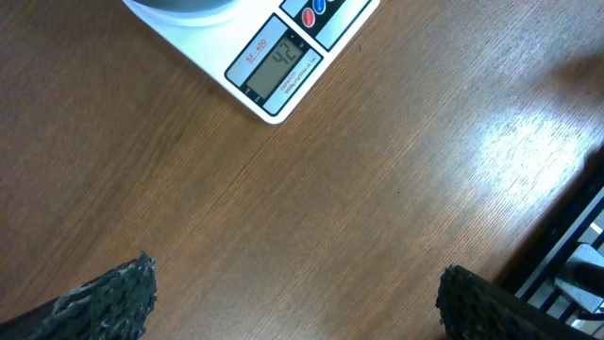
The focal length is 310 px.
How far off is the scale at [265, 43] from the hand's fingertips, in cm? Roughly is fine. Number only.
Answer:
21
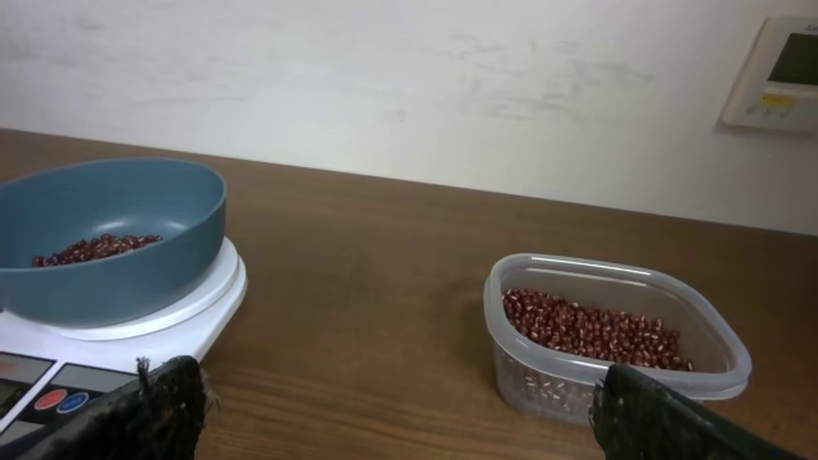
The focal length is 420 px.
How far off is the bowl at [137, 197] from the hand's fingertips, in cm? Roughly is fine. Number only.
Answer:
37
